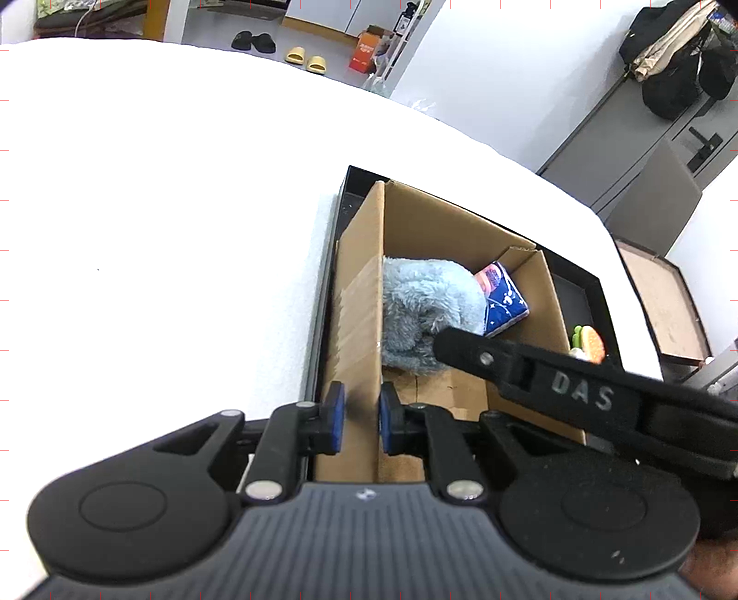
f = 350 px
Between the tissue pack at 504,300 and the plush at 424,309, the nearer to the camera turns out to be the plush.
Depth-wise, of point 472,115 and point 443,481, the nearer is point 443,481.
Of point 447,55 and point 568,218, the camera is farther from point 447,55.
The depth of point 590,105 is 47 in.
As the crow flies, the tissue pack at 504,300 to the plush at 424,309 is 3 in.
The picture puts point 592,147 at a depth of 49 in.
